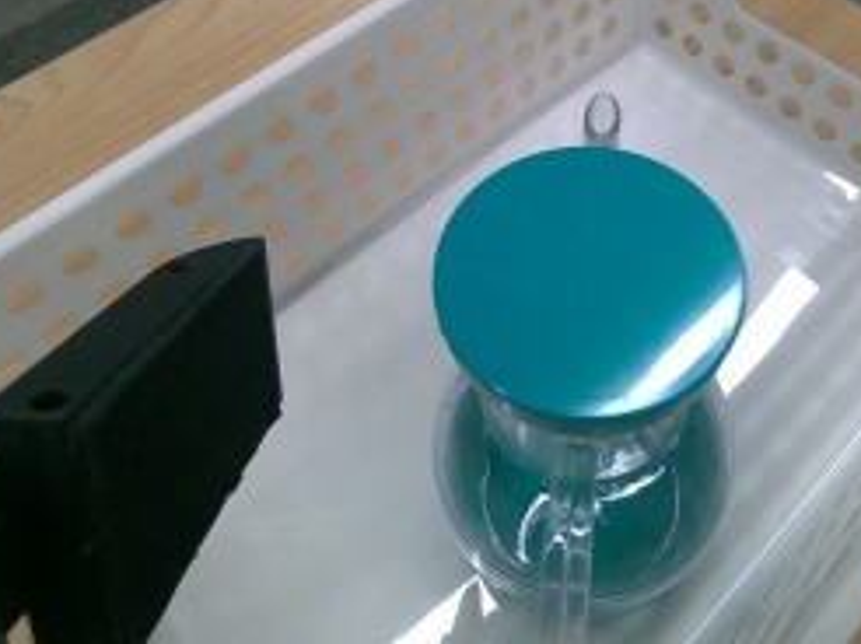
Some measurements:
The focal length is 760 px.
The real-world distance between the white plastic basket at (330,159) and the teal lid at (589,278) is approximately 5 in.
